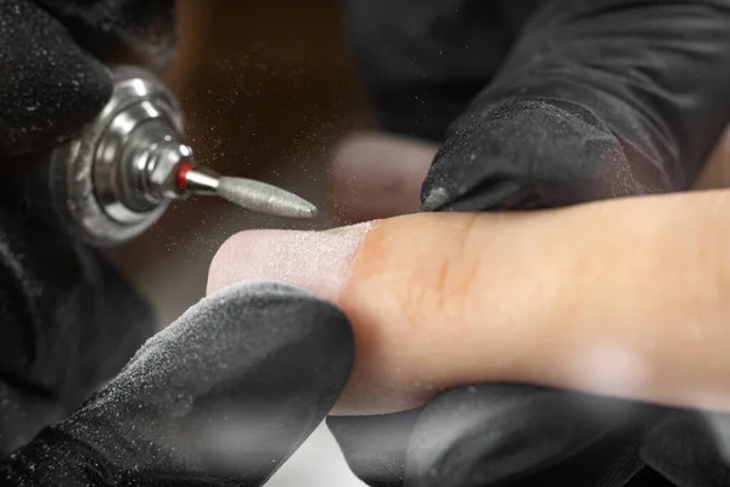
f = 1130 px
(1) Find the depth of the drill bit.
1) 8.2 cm
2) 15.0 cm
3) 4.5 cm
4) 27.3 cm
Solution: 2
(2) checking depth order, the spot at <110, 127> or the spot at <657, 259> nearer the camera?
1) the spot at <657, 259>
2) the spot at <110, 127>
Solution: 1
(3) Measure the straight-line distance from the spot at <657, 259> to the drill bit near <245, 192>.
1) 5.5 cm
2) 3.8 cm
Solution: 1
(4) Let me know the depth of the spot at <503, 313>.
1) 13.4 cm
2) 7.5 cm
3) 24.2 cm
4) 4.1 cm
Solution: 1
